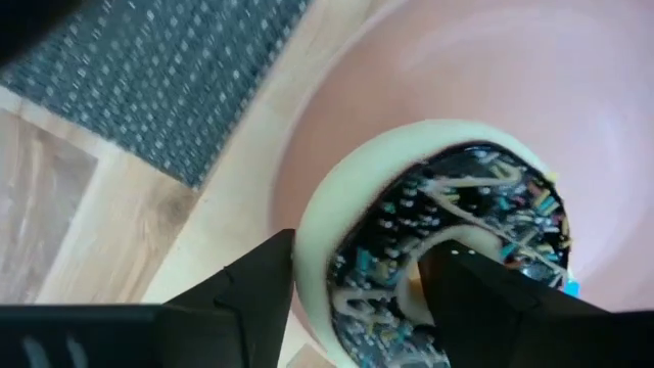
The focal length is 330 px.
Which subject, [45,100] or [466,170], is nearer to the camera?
[466,170]

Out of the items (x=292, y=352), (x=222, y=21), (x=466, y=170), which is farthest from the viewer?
(x=292, y=352)

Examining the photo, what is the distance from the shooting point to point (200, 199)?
0.481 feet

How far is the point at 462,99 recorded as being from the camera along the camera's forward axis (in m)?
0.128

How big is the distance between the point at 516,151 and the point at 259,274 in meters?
0.070

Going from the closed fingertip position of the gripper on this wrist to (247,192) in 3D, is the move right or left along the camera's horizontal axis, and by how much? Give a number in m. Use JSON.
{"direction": "left", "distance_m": 0.046}

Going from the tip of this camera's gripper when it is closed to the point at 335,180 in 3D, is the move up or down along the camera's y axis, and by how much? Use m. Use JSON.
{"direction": "up", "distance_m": 0.021}

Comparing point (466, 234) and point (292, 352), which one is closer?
point (466, 234)

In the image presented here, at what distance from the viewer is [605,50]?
0.120 metres

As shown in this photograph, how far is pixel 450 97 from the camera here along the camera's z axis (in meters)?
0.127

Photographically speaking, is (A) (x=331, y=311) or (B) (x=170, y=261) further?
(B) (x=170, y=261)

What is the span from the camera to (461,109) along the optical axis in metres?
0.130

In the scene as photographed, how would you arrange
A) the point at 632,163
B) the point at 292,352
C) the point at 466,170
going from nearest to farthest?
the point at 466,170
the point at 632,163
the point at 292,352

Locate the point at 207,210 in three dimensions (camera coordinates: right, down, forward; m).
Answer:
(-0.055, 0.010, 0.149)

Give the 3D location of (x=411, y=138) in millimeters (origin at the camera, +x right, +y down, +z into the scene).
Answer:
(22, -13, 89)

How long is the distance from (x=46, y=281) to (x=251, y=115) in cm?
13.3

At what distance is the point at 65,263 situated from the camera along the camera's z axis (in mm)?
157

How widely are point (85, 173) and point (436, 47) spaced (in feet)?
0.492

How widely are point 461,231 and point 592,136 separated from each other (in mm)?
96

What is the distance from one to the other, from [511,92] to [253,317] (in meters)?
0.123

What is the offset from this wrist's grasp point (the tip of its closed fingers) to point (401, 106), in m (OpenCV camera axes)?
(0.017, -0.050, 0.017)

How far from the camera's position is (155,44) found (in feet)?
0.396

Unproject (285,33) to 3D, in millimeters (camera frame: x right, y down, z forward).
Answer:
(-16, -57, 122)

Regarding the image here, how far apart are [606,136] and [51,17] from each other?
218 millimetres

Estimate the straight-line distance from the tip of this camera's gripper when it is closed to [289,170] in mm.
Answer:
48

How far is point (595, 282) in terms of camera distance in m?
0.162

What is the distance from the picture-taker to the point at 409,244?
86 millimetres
